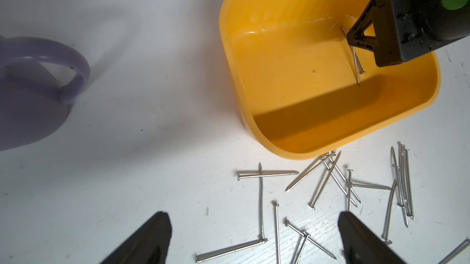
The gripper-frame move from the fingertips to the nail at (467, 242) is 30.6 cm to the right, 19.1 cm down and 10.1 cm forward.
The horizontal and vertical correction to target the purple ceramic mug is 15.6 cm to the left and 2.6 cm up.
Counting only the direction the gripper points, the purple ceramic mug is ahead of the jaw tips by 5.5 cm.
